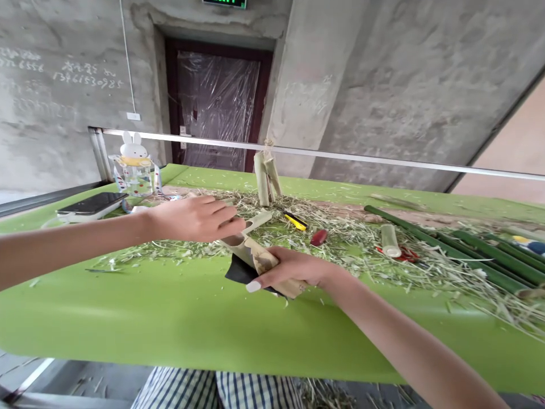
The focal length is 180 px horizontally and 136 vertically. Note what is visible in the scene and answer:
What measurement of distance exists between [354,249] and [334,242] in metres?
0.047

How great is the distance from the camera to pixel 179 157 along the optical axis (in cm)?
210.9

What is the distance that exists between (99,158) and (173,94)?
5.145 ft

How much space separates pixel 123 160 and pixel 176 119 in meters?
1.790

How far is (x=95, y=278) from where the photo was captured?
0.246 m

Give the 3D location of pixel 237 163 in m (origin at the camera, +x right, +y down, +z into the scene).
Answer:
(-0.433, -0.658, 2.169)

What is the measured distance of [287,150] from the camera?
0.703m

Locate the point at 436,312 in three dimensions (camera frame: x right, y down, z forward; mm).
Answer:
(254, 223, 312)

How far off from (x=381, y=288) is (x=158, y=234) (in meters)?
0.380

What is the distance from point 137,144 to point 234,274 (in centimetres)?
61.1

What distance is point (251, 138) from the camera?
1959mm

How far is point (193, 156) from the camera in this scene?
2093 millimetres

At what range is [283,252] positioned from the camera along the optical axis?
26.2cm

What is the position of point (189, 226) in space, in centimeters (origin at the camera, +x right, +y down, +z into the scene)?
(-9.3, 3.3, 19.4)

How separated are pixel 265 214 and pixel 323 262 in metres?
0.290

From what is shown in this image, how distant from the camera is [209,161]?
7.071 ft

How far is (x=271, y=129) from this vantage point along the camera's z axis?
167.1 centimetres

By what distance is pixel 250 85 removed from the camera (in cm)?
176.1
